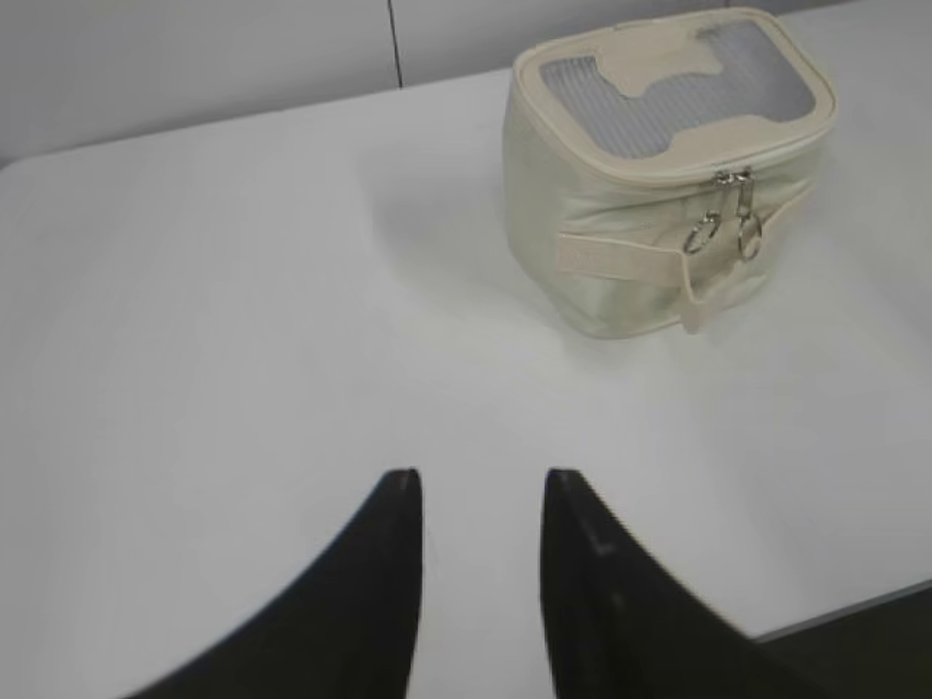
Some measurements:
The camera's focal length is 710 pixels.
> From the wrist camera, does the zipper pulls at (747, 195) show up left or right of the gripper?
right
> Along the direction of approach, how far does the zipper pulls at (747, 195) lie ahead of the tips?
28.9cm
